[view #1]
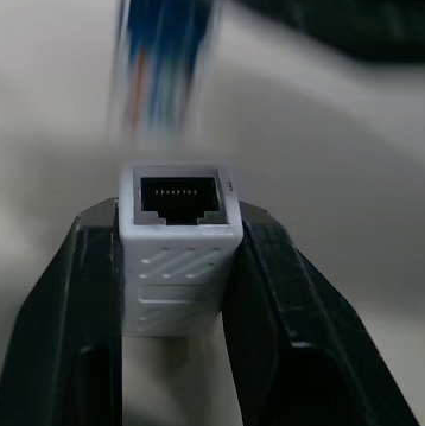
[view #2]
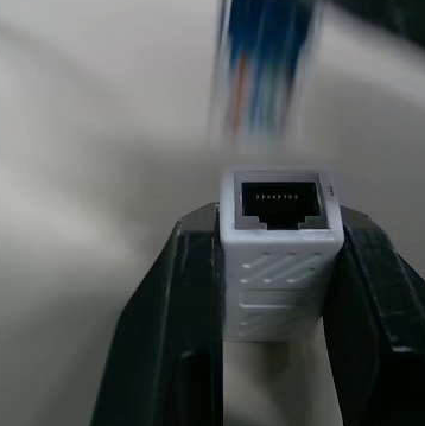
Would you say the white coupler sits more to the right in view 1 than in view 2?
no
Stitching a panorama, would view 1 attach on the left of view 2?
no
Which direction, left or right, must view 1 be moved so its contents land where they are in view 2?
right
